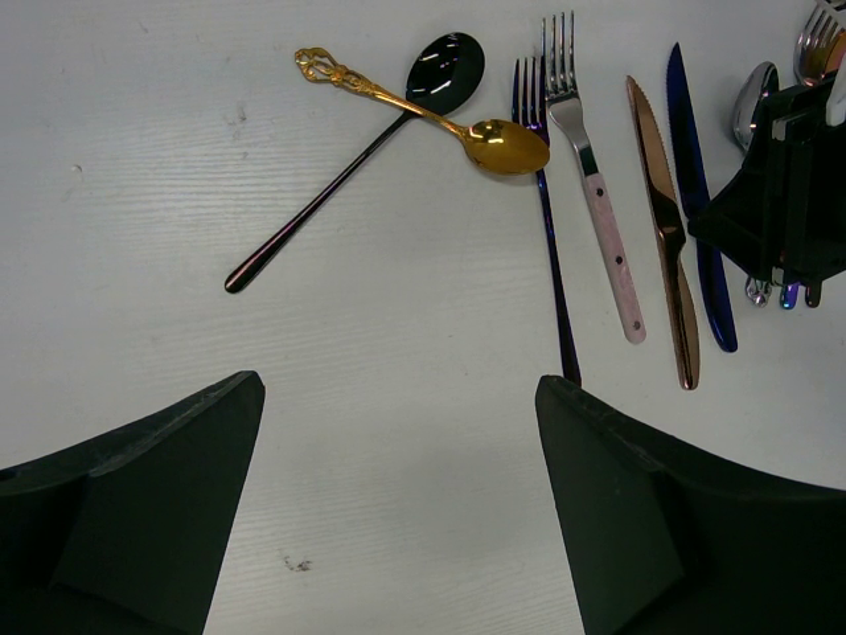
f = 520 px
If this photo were turned upside down, would the gold spoon @ (500, 146) show up to the right or left of the copper knife @ (670, 237)?
Answer: right
To drag the copper knife @ (670, 237) toward the middle of the image, which side of it do you hold, right or left?
Answer: left
If the photo were flipped upside down, which of the copper knife @ (670, 237) or the dark fork @ (530, 109) would end up nearer the bottom edge?
Answer: the dark fork
Once the picture is rotated 180 degrees, which would have the smaller top-origin y pixel value, the dark fork @ (530, 109) or the copper knife @ (670, 237)?
Answer: the copper knife
